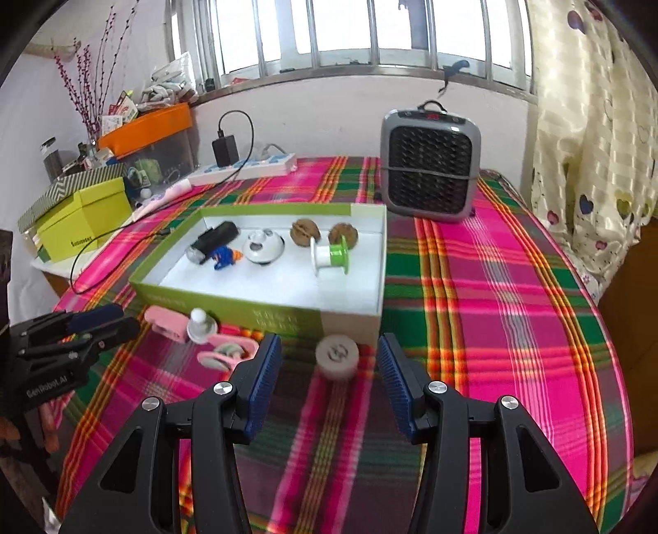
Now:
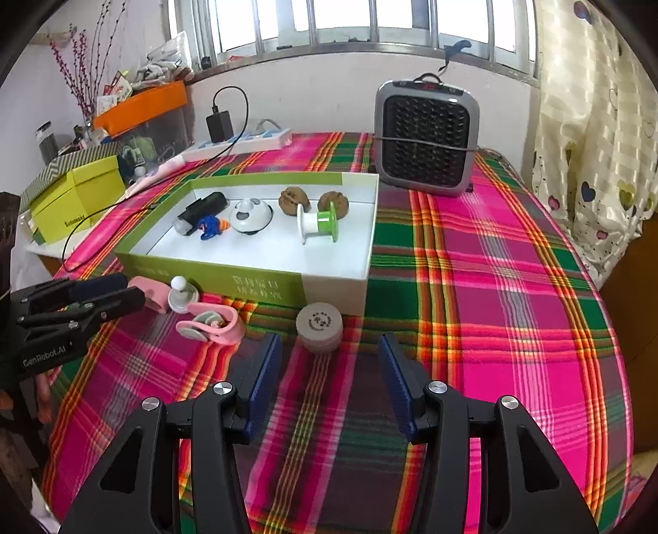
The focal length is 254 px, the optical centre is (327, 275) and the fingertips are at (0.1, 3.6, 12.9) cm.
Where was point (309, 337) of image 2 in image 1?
[328, 368]
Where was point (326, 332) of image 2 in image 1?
[344, 363]
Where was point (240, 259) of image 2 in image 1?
[256, 291]
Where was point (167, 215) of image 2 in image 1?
[178, 244]
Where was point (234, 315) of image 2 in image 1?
[255, 347]
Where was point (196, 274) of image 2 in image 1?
[213, 305]
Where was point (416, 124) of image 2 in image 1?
[421, 154]
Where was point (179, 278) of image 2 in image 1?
[199, 311]
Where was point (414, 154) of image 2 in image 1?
[419, 183]
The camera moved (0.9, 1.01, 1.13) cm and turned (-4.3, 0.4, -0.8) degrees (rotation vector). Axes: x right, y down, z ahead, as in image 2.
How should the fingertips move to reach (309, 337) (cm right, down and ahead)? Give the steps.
In image 1: (328, 368)
Lens distortion: small
Without the rotation = (328, 368) rotated by (4.3, -0.4, 0.8) degrees = (325, 347)
Disparity in x = 325 − 309 = 16 px
Pixels from centre = 325 − 327 = -2 px
Depth = (focal length × move right − pixels from centre × move ahead) / disparity = (254 × 0.9 − (-2) × 1.13) / 16 = (228.6 − (-2.26)) / 16 = 230.86 / 16 = 14.4 cm
Right of the camera = (x − centre x) × depth / focal length = (309 − 327) × 14.4 / 254 = -1.0 cm
Down from the camera = (y − centre y) × depth / focal length = (337 − 275) × 14.4 / 254 = 3.5 cm
From the fingertips = (right, down, depth) − fingertips = (-1.0, 3.5, 14.4) − (0.1, 3.6, 12.9) = (-1.1, -0.1, 1.5) cm
Between the fingers? maybe
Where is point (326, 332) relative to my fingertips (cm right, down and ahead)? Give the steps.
In image 1: (344, 363)
Lens distortion: small
Without the rotation = (344, 363) rotated by (4.3, -0.4, 0.8) degrees = (341, 342)
Disparity in x = 341 − 326 = 15 px
Pixels from centre = 341 − 327 = 14 px
Depth = (focal length × move right − pixels from centre × move ahead) / disparity = (254 × 0.9 − 14 × 1.13) / 15 = (228.6 − 15.82) / 15 = 212.78 / 15 = 14.2 cm
Right of the camera = (x − centre x) × depth / focal length = (326 − 327) × 14.2 / 254 = -0.1 cm
Down from the camera = (y − centre y) × depth / focal length = (332 − 275) × 14.2 / 254 = 3.2 cm
From the fingertips = (right, down, depth) − fingertips = (-0.1, 3.2, 14.2) − (0.1, 3.6, 12.9) = (-0.2, -0.4, 1.3) cm
Between the fingers? maybe
